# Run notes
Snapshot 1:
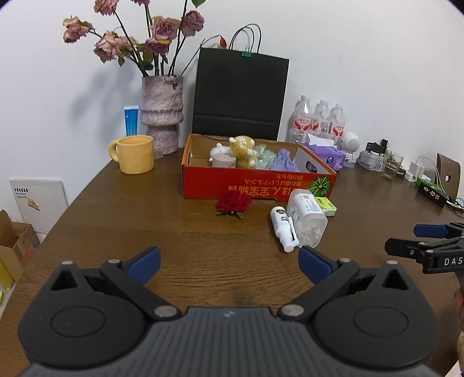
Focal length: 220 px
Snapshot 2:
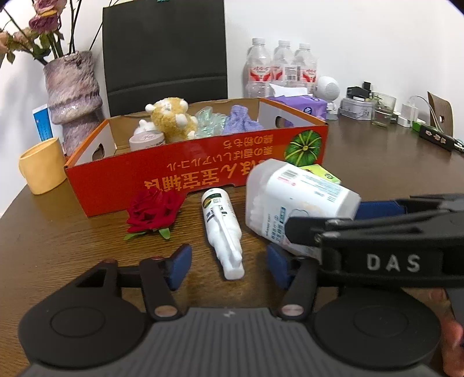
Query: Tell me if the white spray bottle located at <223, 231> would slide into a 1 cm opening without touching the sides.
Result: No.
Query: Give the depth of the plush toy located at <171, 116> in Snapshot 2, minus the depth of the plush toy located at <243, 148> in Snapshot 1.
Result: -19.8 cm.
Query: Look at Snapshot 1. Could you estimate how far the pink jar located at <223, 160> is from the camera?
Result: Approx. 48.7 cm.
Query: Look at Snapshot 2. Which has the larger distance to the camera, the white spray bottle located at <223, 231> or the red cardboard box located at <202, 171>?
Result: The red cardboard box.
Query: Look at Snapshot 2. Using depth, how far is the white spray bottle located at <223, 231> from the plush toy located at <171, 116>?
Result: Approx. 20.0 cm.
